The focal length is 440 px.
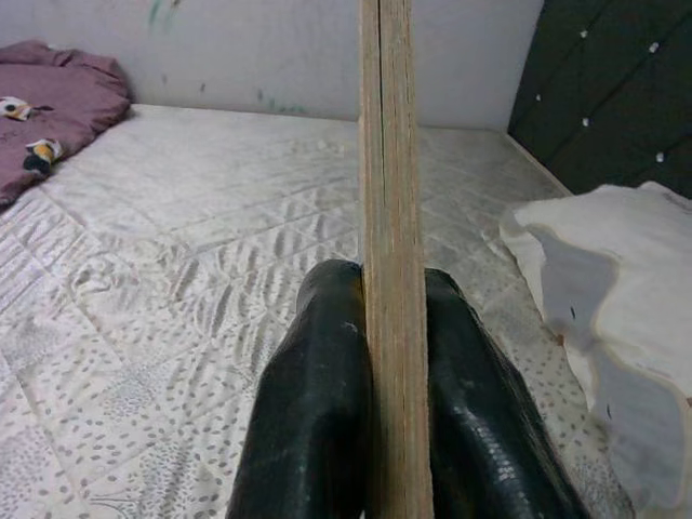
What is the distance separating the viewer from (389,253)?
67 mm

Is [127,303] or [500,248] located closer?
[127,303]

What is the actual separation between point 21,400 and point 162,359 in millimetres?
144

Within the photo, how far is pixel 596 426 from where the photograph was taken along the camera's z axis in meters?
0.517

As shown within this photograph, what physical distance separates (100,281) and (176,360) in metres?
0.216

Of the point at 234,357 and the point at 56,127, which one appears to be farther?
the point at 56,127

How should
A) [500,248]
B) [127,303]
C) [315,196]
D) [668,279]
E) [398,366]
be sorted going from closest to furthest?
1. [398,366]
2. [668,279]
3. [127,303]
4. [500,248]
5. [315,196]

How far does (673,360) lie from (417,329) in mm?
517

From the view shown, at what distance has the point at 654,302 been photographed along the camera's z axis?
504 mm

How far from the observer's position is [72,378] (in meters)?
0.503

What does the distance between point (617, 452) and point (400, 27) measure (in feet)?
1.737

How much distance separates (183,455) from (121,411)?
0.094 m

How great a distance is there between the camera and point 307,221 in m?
0.853

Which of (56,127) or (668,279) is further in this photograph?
(56,127)

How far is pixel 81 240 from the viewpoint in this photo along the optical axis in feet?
2.416

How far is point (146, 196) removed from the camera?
0.881 meters

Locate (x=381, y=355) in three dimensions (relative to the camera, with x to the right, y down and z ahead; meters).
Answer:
(0.005, 0.014, 0.064)

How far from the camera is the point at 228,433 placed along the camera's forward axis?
18.12 inches

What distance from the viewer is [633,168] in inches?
34.88

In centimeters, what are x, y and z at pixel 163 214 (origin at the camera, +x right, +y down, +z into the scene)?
(-34.7, -8.5, 83.0)

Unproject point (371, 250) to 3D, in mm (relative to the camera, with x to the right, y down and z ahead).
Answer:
(4, -1, 68)

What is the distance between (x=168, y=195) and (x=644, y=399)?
0.851 metres

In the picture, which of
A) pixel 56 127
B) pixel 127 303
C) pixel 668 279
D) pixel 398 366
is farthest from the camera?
pixel 56 127
